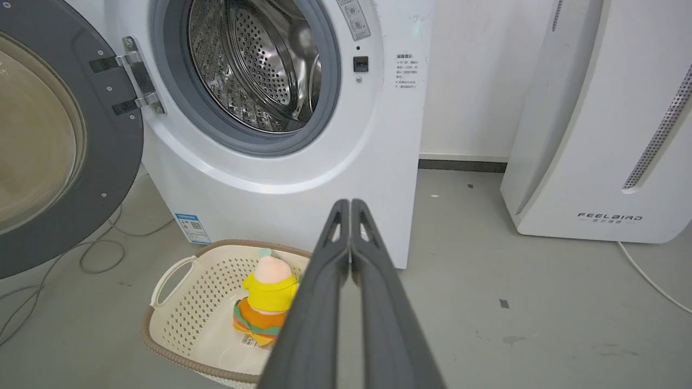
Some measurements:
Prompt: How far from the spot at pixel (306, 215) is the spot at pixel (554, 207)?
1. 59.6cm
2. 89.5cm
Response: 1

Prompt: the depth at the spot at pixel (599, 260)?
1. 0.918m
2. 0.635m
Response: 2

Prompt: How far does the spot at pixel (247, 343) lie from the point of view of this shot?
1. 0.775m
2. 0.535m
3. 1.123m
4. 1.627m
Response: 2

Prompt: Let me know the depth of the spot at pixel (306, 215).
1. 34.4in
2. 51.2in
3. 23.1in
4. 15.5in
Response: 3

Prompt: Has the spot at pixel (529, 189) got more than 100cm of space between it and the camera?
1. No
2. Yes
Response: 1

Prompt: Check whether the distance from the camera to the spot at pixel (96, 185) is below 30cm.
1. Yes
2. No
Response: 2

